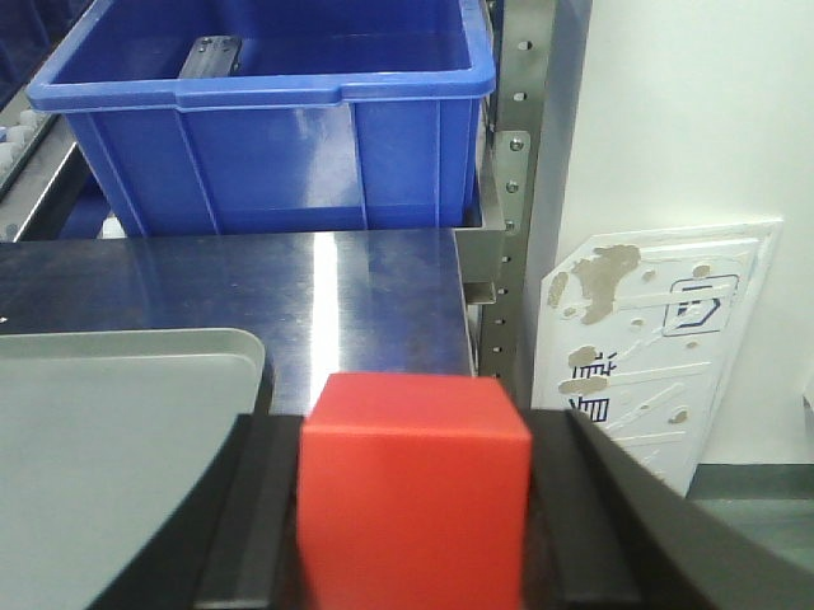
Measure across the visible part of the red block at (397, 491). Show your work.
Real size ≈ 3.2 cm
Edge pixels: (298, 491), (529, 491)
Size in the image = 529 − 298 = 231 px
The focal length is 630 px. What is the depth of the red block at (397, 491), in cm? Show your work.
Depth = focal length × real size ÷ size in the image = 630 × 3.2 ÷ 231 = 8.7 cm
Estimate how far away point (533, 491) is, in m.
0.09
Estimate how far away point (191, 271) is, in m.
0.53
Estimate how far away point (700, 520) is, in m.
0.08
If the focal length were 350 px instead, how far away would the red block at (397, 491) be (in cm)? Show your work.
Depth = focal length × real size ÷ size in the image = 350 × 3.2 ÷ 231 = 4.8 cm
